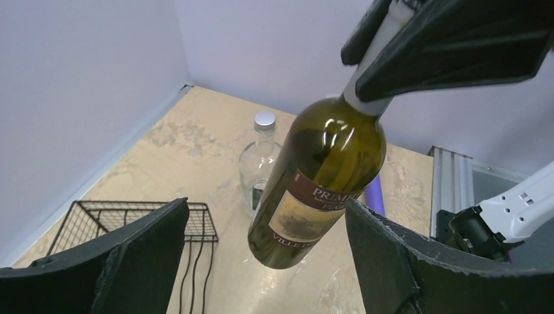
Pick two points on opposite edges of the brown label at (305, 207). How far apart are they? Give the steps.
Real size ≈ 4.6 cm
Opposite edges: (283, 196), (333, 223)
Size in pixels = sqrt((333 - 283)^2 + (223 - 196)^2) = 57 px
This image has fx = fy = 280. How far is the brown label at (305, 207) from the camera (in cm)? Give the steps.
Distance from the camera = focal length * real size / size in pixels = 280 * 4.6 / 57 = 22.6 cm
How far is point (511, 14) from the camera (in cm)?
11.6
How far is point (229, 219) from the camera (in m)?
0.57
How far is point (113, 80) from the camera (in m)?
0.62
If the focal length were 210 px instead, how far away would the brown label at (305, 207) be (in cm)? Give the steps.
Distance from the camera = focal length * real size / size in pixels = 210 * 4.6 / 57 = 16.9 cm
